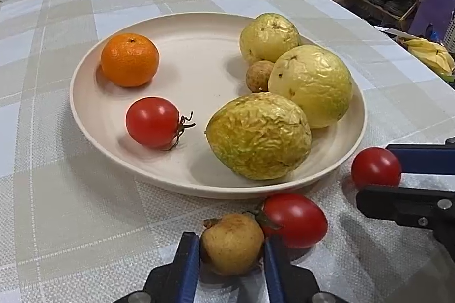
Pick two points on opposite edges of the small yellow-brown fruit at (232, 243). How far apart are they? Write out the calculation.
True size ≈ 2.6 cm
Opposite edges: (230, 214), (235, 276)
Size in pixels = √((235 - 230)² + (276 - 214)²) = 62 px
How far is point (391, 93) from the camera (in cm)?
26.6
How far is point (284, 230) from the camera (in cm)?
12.5
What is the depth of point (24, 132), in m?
0.176
